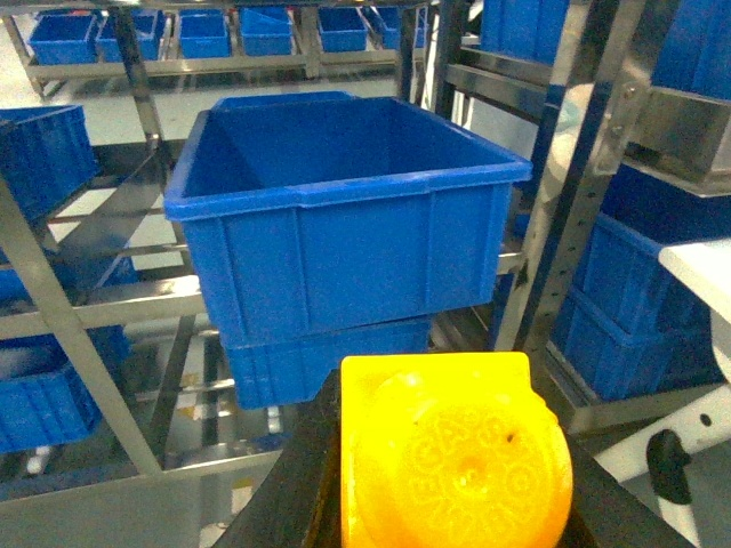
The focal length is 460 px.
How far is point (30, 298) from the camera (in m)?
0.638
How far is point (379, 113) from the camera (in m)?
0.871
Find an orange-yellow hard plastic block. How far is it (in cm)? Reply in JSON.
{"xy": [451, 457], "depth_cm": 6.3}
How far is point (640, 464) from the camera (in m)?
0.761
